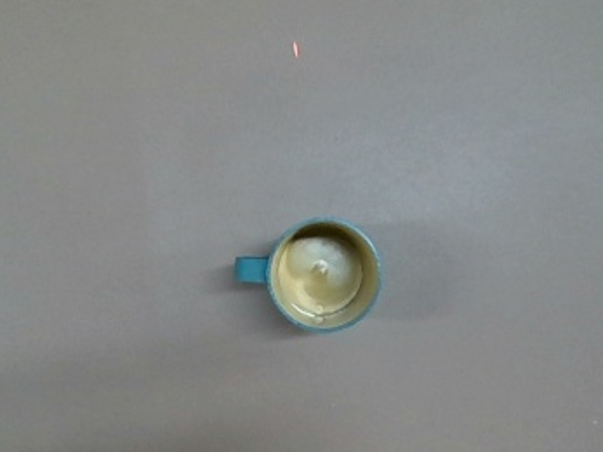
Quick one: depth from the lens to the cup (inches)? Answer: 22.6
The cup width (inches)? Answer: 3.5
